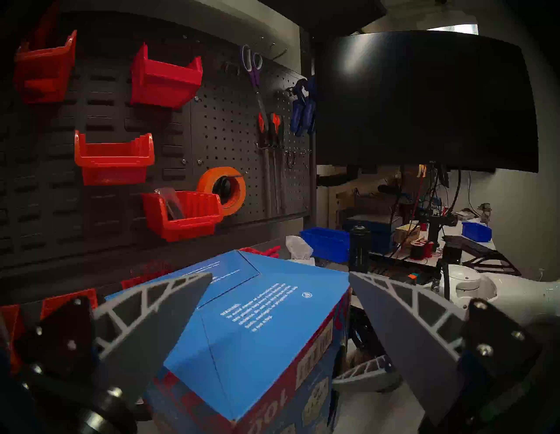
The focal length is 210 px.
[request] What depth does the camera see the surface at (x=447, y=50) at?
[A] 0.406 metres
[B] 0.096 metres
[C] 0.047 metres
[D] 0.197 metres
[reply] [A]
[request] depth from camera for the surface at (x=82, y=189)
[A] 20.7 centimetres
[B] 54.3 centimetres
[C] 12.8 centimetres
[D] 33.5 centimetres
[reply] [D]
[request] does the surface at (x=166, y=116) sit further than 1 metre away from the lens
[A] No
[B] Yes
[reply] [A]
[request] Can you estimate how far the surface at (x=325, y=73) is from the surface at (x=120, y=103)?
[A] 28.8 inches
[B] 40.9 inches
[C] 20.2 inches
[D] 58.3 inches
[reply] [C]
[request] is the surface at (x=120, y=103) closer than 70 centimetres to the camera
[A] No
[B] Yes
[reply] [B]
